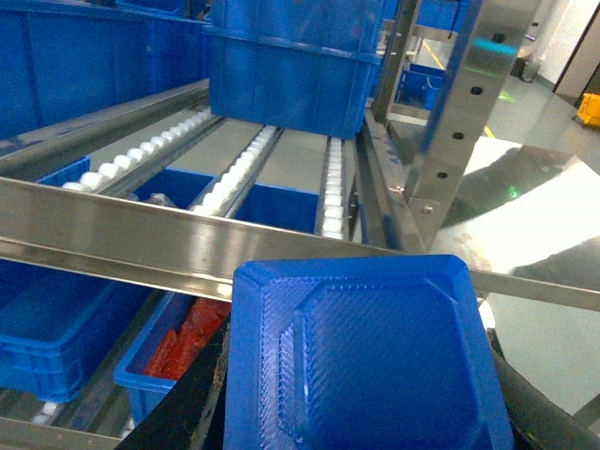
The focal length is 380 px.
Does the big blue crate seen at (291, 70) lie beyond 330 millimeters of the camera?
Options: Yes | No
Answer: Yes
Does the spot at (122, 266) lie beyond 160 millimeters of the camera?
Options: No | Yes
Answer: Yes
Does the steel rail seen at (141, 238) lie beyond 210 millimeters of the camera?
Options: No | Yes
Answer: Yes
Does the spot at (279, 114) lie beyond 2000 millimeters of the camera?
Options: Yes | No
Answer: No
